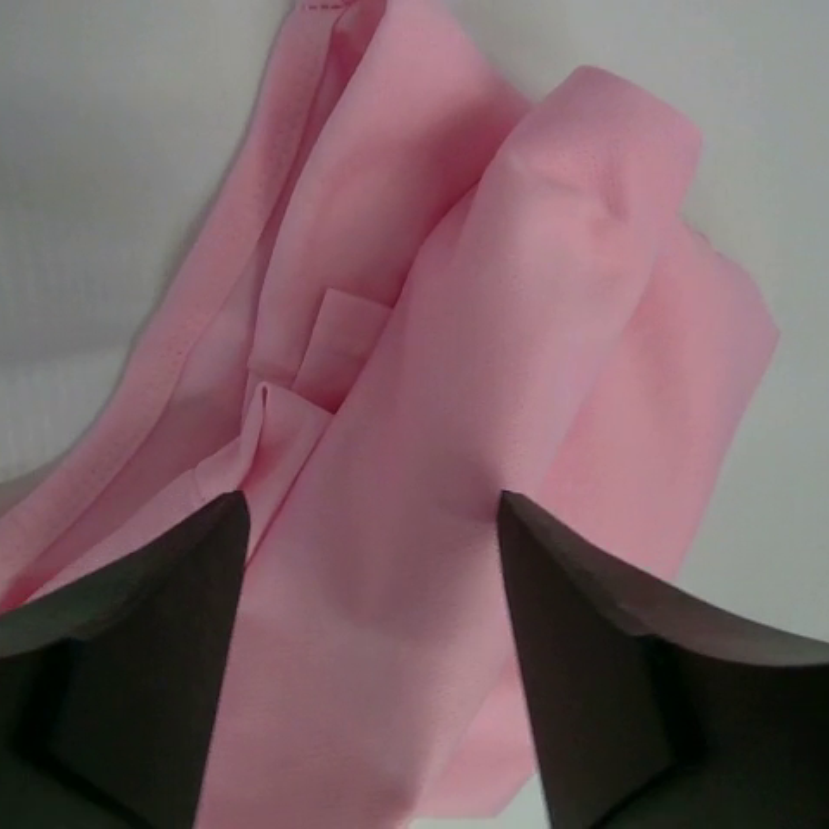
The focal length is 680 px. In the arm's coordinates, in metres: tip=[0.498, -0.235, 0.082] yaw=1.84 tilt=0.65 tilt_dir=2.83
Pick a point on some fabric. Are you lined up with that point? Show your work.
Fabric: pixel (446, 297)
Where the gripper would land if it went straight down: (317, 441)
Gap right in the picture ≈ 0.029 m
Gap up in the picture ≈ 0.039 m
Picture right, in the arm's axes = (cos(yaw), sin(yaw)) = (cos(1.84), sin(1.84)) = (-0.266, 0.964)
Picture up, in the arm's axes = (-sin(yaw), cos(yaw)) = (-0.964, -0.266)
Move = gap right × picture right + gap up × picture up = 0.029 × (-0.266, 0.964) + 0.039 × (-0.964, -0.266) = (-0.045, 0.018) m
Goal = tip + move = (0.498, -0.235) + (-0.045, 0.018) = (0.453, -0.217) m
Length of the move = √((-0.045)² + 0.018²) = 0.048 m
Lined up (within 0.02 m)? 0.048 ≥ 0.02, so no
